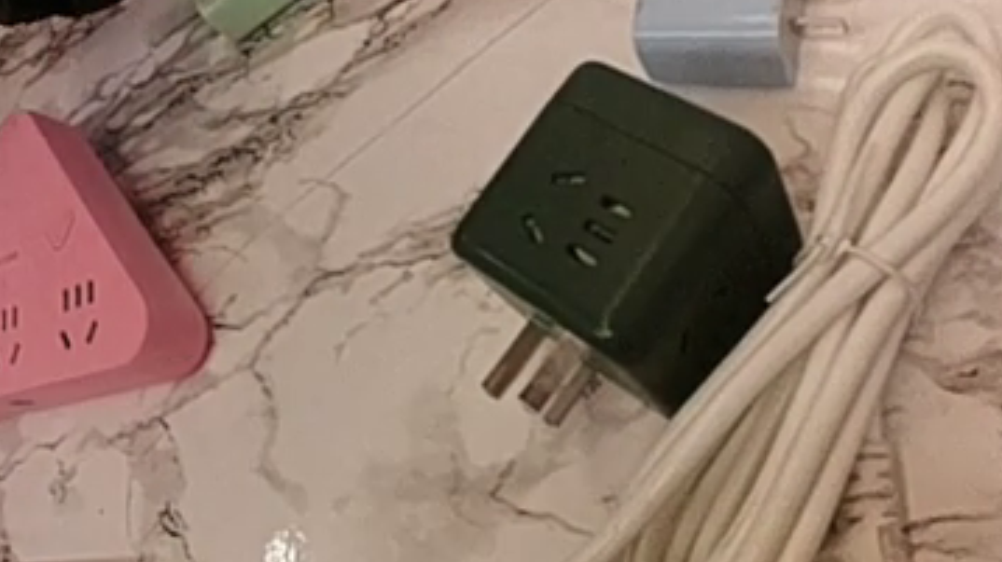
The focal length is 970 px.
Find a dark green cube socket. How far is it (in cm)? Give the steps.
Location: (619, 233)
Opposite edges: (554, 341), (720, 119)
Span in the image = √((720 − 554)² + (341 − 119)²) = 277 px
True span ≈ 5.9 cm
Distance from the camera = focal length × true span / span in the image = 970 × 5.9 / 277 = 20.7 cm
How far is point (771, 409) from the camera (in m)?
0.186
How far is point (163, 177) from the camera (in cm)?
37.8
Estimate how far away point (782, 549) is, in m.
0.171
